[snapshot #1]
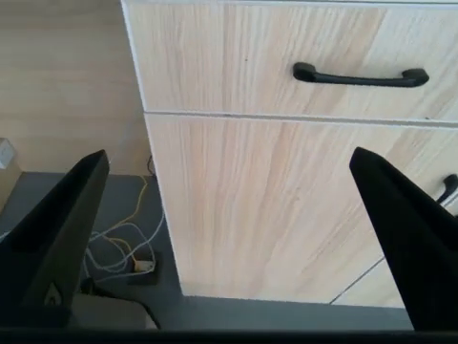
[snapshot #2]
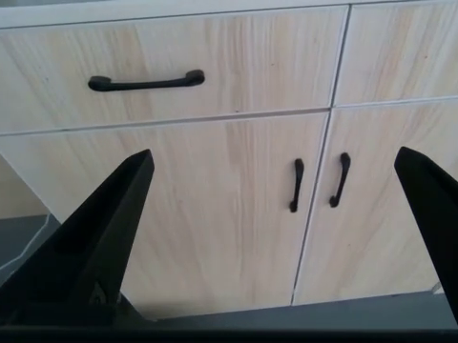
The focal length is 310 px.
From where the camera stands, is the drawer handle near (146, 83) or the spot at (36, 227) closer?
drawer handle near (146, 83)
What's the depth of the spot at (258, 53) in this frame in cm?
35.2
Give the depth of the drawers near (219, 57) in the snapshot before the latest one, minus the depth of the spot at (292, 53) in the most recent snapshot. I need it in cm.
-5.1
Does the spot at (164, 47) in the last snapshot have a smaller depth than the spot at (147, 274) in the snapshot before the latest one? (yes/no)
Yes.
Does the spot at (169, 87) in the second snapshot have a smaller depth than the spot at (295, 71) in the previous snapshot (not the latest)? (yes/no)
No.
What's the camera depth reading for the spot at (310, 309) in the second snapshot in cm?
102.7
